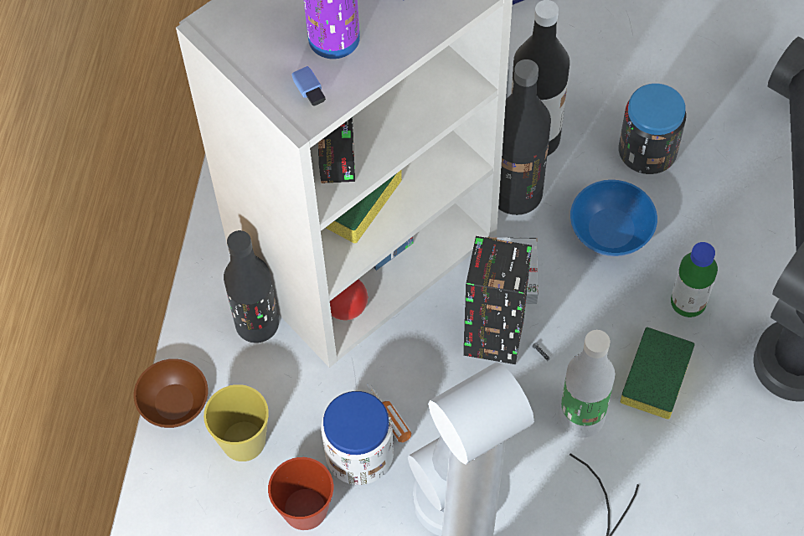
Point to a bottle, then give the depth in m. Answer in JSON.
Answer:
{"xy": [523, 143], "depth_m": 2.114}

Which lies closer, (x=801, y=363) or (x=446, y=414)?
(x=446, y=414)

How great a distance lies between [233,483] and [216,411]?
0.324 ft

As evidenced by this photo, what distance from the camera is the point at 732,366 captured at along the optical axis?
2.16m

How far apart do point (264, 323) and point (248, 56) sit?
0.51 m

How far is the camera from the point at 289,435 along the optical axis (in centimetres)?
212.7

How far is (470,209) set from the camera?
224.5cm

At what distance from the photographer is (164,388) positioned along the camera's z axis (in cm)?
215.8

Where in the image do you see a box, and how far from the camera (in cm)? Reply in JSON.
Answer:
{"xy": [496, 299], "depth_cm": 201.2}

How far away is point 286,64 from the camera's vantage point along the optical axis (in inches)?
68.47

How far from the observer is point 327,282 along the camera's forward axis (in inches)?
79.38

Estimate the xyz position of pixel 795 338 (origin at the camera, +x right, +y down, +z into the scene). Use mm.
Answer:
(498, 90, 2045)

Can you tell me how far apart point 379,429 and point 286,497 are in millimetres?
168

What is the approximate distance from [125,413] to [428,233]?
2.287ft

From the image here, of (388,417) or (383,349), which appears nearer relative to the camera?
(388,417)

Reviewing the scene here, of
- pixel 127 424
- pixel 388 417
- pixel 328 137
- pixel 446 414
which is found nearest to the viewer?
pixel 446 414

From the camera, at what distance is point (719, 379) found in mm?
2153

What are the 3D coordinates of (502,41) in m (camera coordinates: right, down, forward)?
(0.116, -0.260, 1.850)

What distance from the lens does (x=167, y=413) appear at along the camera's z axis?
2141 millimetres
